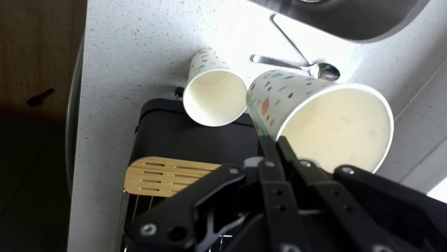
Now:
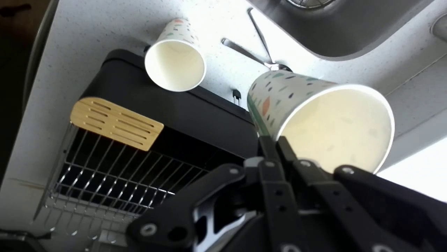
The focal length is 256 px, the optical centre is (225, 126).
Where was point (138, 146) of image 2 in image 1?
hidden
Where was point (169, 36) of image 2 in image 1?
[202, 69]
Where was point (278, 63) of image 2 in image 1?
[317, 63]
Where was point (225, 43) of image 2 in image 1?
[255, 60]
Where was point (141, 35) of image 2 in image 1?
[168, 79]
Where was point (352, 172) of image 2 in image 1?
on the gripper
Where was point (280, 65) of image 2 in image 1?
[321, 64]
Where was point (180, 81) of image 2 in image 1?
[223, 114]
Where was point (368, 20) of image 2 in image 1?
out of view
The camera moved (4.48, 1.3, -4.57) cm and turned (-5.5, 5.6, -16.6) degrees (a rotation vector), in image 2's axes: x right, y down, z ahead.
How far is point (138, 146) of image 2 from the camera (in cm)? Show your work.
Same point in image 1: hidden, so can't triangulate
Estimated depth ≈ 36.6 cm
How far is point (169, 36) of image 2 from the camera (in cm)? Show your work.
Same point in image 1: (202, 69)
Lens distortion: small
Without the rotation = (202, 69) rotated by (5.5, -5.6, 16.6) degrees = (197, 34)
Shift in x = 197 - 169 = 28 px
Pixels from centre = 197 - 225 = -28 px
Depth = (focal length × move right - pixels from centre × move ahead) / shift = (256 × 4.48 - (-28) × (-4.57)) / 28 = (1146.88 - 127.96) / 28 = 1018.92 / 28 = 36.4 cm
